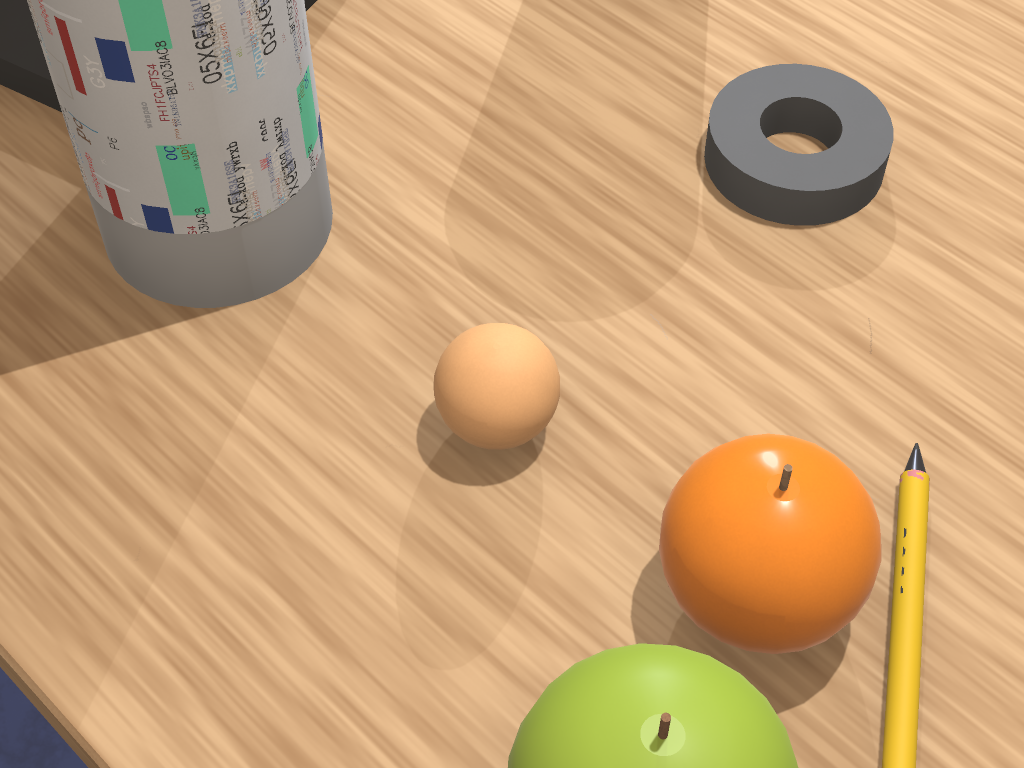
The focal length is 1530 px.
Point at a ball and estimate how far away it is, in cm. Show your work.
Location: (497, 386)
Edge pixels: (433, 386), (559, 386)
Span in pixels = 559 - 433 = 126 px
Physical span ≈ 4.2 cm
Distance from the camera = focal length × physical span / span in pixels = 1530 × 4.2 / 126 = 51.0 cm
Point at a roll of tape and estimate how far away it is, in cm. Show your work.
Location: (788, 174)
Edge pixels: (708, 122), (885, 166)
Span in pixels = √((885 - 708)² + (166 - 122)²) = 182 px
Physical span ≈ 7.0 cm
Distance from the camera = focal length × physical span / span in pixels = 1530 × 7.0 / 182 = 58.8 cm
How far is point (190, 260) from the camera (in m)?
0.544
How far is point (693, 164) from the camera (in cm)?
61.0
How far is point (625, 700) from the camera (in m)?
0.392
